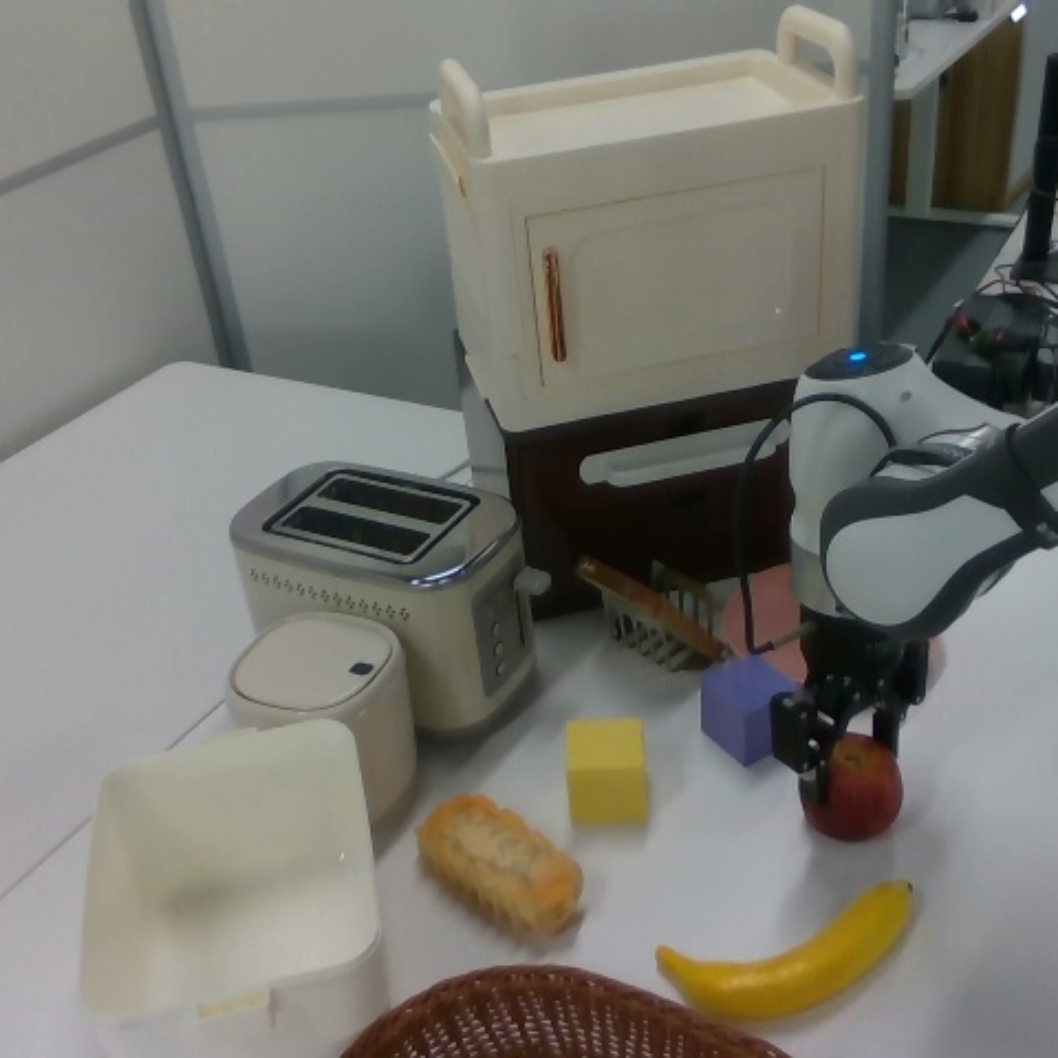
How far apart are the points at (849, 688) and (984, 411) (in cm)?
24.2
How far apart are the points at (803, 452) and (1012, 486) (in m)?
0.193
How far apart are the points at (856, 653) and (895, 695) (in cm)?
9.0
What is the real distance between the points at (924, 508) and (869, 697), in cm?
29.2
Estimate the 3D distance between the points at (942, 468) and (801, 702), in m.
0.243
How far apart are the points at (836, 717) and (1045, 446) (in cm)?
34.6
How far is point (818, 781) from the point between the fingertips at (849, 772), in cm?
4.8
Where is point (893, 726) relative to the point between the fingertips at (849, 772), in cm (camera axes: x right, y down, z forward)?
3.3, -3.7, -0.6
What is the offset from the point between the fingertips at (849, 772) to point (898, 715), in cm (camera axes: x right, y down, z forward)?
3.4, -4.6, -1.3
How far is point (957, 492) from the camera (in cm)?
73.0
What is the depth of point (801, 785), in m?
1.018
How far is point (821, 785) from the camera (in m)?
1.008
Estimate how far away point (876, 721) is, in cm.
105.5
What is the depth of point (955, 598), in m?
0.758
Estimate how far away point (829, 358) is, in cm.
87.4
